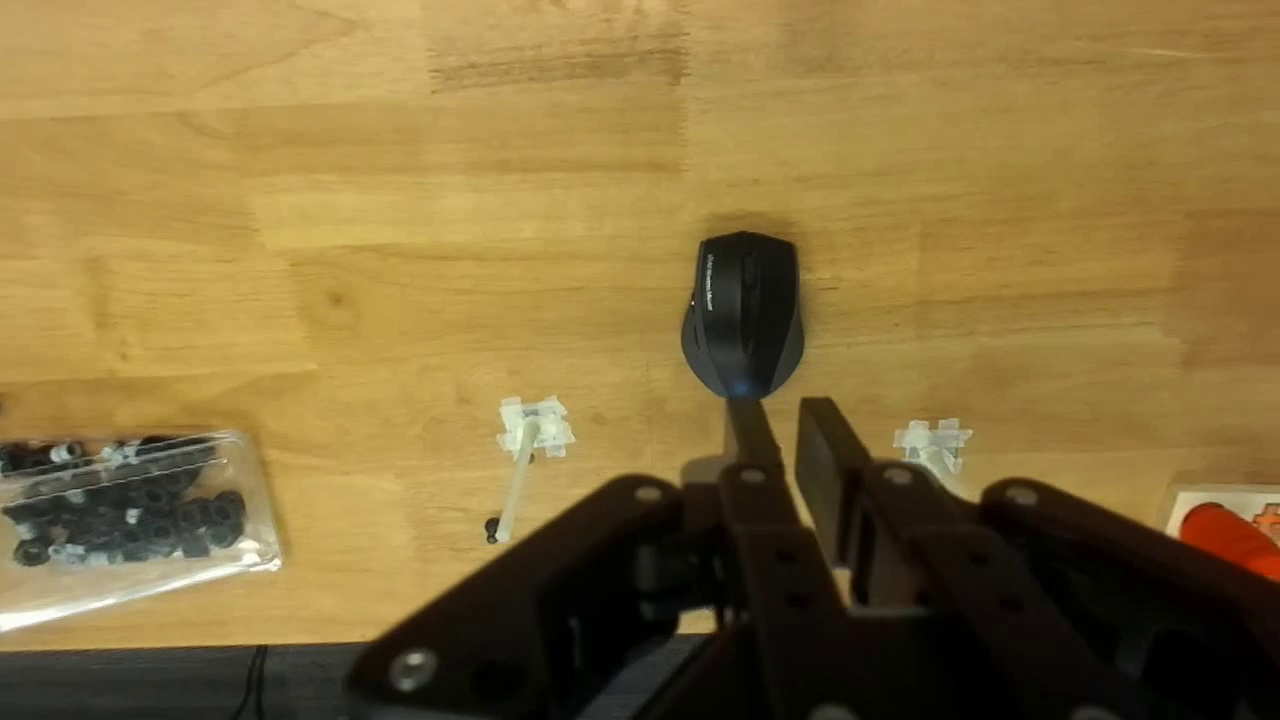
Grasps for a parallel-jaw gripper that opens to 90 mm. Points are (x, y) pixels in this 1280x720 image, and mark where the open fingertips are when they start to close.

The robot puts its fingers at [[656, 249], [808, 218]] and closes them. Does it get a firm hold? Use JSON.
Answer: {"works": false, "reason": "slips"}

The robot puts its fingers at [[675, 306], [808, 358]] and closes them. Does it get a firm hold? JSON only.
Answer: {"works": true}

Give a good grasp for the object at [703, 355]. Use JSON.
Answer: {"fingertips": [[668, 322], [815, 299]]}

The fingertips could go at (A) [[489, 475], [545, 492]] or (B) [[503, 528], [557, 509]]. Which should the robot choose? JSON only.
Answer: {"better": "A", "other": "finger_hits_object"}

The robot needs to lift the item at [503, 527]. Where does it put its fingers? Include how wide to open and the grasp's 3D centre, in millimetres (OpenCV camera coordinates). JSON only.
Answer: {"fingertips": [[495, 480], [537, 493]], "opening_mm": 29, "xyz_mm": [-82, 81, 481]}

